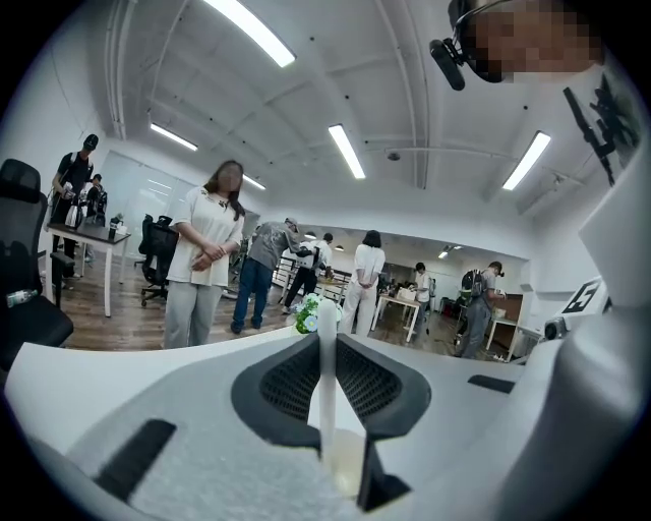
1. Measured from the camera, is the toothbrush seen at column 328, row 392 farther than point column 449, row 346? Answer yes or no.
No
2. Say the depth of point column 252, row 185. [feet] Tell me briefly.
About 15.6 ft.
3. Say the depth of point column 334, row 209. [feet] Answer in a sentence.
It's roughly 13.3 ft from the lens.
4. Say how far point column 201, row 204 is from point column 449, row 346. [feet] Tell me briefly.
About 13.7 ft, straight-line.
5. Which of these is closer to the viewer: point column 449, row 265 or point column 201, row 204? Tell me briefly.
Going with point column 201, row 204.
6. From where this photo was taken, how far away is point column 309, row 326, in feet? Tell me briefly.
Somewhere near 1.2 ft.
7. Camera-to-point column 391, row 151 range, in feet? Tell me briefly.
Somewhere near 6.6 ft.
